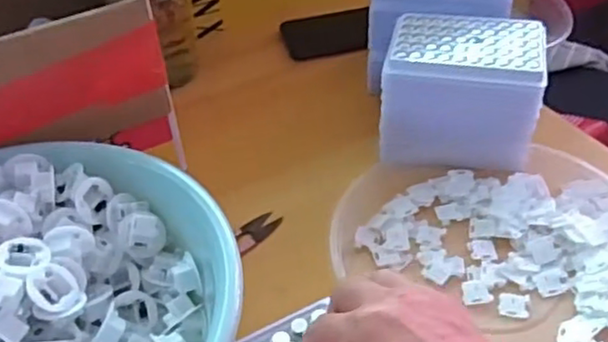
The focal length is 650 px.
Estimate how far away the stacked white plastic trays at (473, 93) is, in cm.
61.5
